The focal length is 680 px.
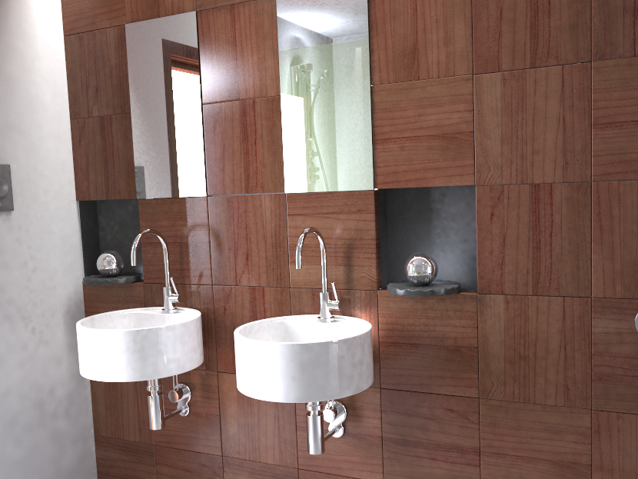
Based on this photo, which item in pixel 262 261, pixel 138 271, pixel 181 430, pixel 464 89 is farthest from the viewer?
pixel 138 271

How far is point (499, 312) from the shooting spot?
1.99 metres

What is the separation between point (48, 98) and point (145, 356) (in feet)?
3.62

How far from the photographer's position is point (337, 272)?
2214 mm

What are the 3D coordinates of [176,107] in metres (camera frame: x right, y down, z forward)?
(-0.51, -0.47, 2.43)

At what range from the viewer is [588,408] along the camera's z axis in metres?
1.91

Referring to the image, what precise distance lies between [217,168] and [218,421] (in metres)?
0.92

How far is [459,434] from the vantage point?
6.82 ft

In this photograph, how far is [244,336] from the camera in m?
2.10

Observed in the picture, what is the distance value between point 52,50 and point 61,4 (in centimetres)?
19

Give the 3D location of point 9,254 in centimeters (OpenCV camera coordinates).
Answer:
(-110, 5, 241)

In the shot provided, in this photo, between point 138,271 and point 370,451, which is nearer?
point 370,451

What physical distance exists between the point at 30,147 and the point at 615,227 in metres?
1.99

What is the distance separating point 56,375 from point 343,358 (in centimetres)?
130

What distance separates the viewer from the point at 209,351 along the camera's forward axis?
2.47 meters

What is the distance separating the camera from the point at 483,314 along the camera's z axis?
6.61 ft

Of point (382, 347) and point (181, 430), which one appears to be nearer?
point (382, 347)

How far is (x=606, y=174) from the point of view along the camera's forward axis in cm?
183

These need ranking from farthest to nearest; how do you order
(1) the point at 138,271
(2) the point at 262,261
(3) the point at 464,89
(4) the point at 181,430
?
(1) the point at 138,271
(4) the point at 181,430
(2) the point at 262,261
(3) the point at 464,89

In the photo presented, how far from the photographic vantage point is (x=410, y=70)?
2.05 m

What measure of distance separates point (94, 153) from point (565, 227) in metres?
1.74

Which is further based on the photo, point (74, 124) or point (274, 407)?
point (74, 124)

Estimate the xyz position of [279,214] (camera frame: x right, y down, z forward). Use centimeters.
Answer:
(-13, -8, 229)
